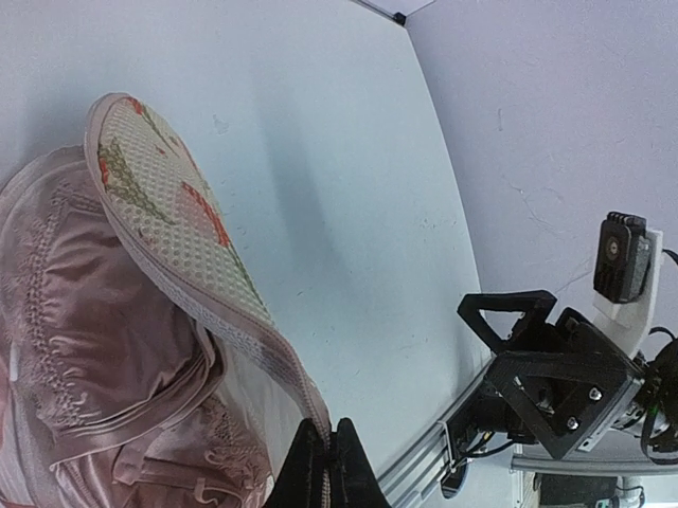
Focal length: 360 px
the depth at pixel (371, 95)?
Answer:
0.504 m
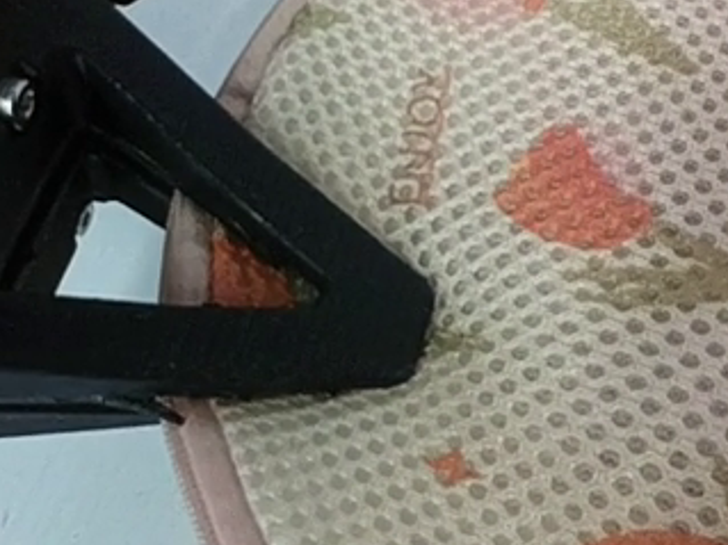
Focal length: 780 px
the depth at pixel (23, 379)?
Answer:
0.087 m
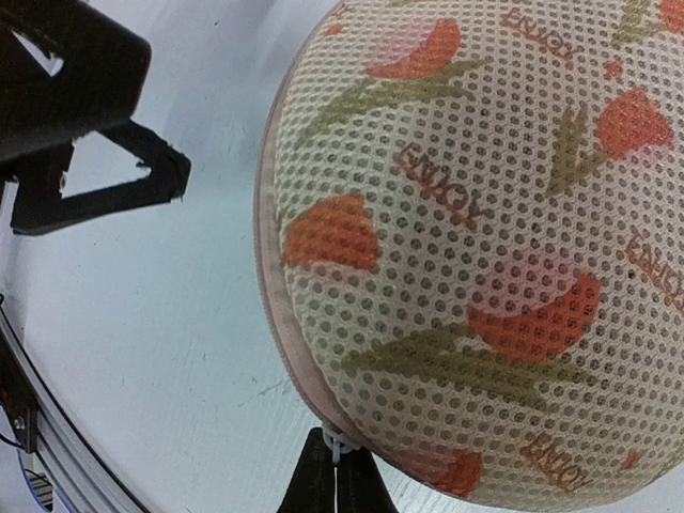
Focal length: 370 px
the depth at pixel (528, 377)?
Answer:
0.061 m
